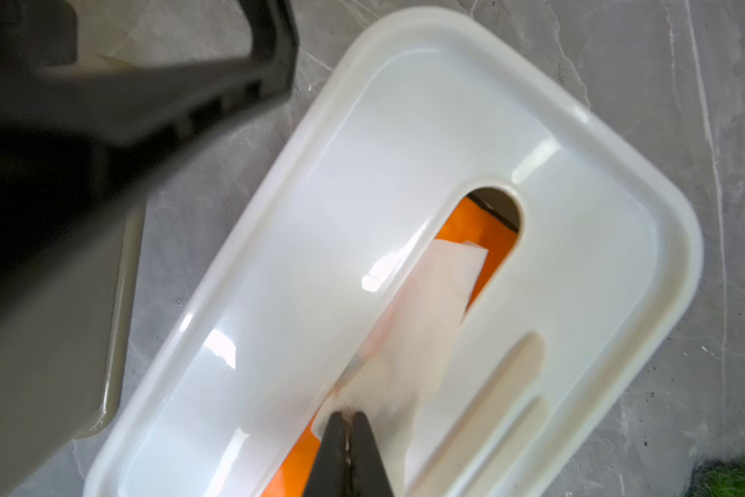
TCP correction for the white tissue box at [370, 162] - Right 0.3 in; up 2.6 in
the white tissue box at [370, 162] ahead of fingertips along the tool axis - 1.6 in
